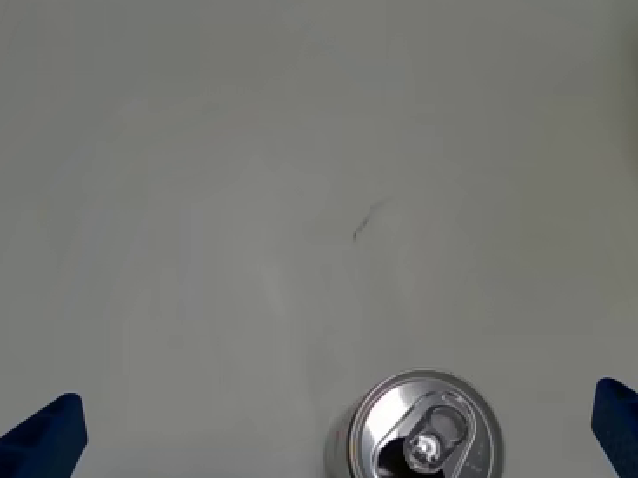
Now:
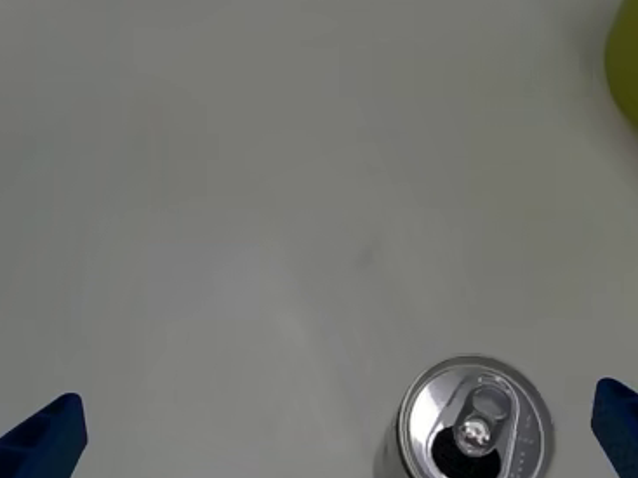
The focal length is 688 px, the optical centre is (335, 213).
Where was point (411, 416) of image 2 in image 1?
[367, 418]
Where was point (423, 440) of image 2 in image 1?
[373, 445]
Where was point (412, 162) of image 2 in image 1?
[437, 145]
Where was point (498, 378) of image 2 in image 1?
[461, 399]
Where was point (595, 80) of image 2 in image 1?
out of view
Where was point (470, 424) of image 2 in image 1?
[423, 439]
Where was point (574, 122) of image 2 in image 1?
[612, 138]
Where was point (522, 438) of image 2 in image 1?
[470, 465]
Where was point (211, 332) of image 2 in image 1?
[198, 277]
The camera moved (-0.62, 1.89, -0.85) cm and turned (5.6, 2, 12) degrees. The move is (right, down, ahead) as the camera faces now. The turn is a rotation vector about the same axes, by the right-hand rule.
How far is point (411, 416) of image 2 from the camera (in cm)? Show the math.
In image 1: (367, 418)
Lens distortion: small
With the camera's turn undone = (367, 418) rotated by (-5.6, -2, -12) degrees = (394, 483)
Shift in y = 483 - 416 = 67 px
Pixels from centre = 483 - 213 = 270 px
Depth = (focal length · move down - pixels from centre · move ahead) / shift = (688 · 1.89 - 270 · (-0.85)) / 67 = (1300.32 - (-229.5)) / 67 = 1529.82 / 67 = 22.8 cm
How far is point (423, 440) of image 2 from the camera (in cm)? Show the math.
In image 1: (373, 445)
Lens distortion: small
With the camera's turn undone = (373, 445) rotated by (-5.6, -2, -12) degrees = (406, 510)
Shift in y = 510 - 440 = 70 px
Pixels from centre = 510 - 213 = 297 px
Depth = (focal length · move down - pixels from centre · move ahead) / shift = (688 · 1.89 - 297 · (-0.85)) / 70 = (1300.32 - (-252.45)) / 70 = 1552.77 / 70 = 22.2 cm
